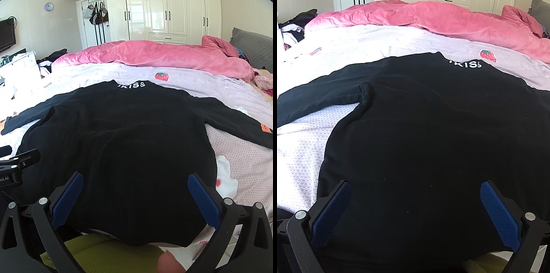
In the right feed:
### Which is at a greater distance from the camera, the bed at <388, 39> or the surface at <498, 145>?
The bed at <388, 39> is the farther one.

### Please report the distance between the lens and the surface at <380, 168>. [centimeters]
Roughly 17.5 centimeters from the viewpoint.

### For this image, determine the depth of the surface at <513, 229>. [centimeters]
6.0 centimeters or so.

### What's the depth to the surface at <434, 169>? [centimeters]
18.0 centimeters.

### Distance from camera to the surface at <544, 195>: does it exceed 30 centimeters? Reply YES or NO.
NO.

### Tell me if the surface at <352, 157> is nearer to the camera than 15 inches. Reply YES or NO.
YES.

